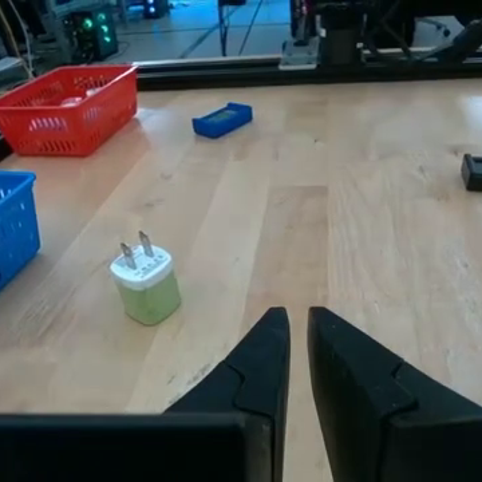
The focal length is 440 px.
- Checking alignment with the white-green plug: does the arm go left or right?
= left
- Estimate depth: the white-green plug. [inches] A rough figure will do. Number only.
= 9
